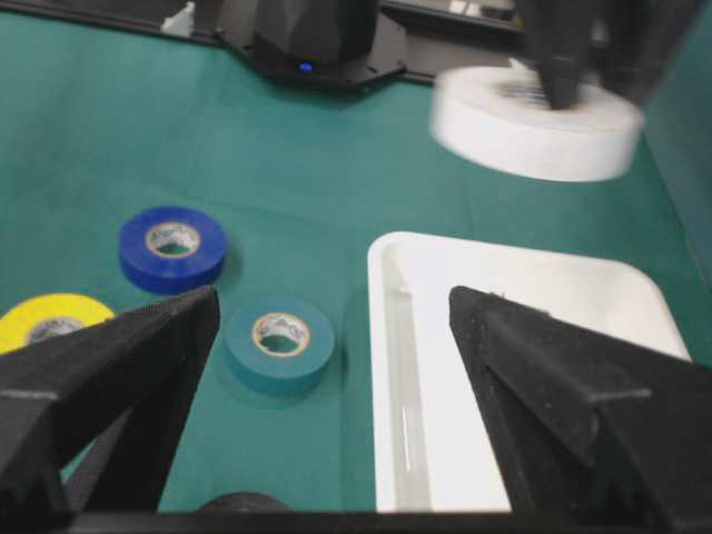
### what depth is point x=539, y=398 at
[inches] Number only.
4.2

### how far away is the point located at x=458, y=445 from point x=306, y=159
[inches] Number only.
11.3

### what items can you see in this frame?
Several rolls of tape, a tray, dark gripper fingers and some black equipment at the back.

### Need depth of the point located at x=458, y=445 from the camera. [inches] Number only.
17.7

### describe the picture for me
A wrist camera looks down at a green surface with tape rolls and a shallow container, while another roll is held up in the air at the upper right.

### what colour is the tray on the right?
The tray is white.

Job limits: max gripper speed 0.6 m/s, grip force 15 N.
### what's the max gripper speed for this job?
0.6 m/s

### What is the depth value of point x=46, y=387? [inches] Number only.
3.6

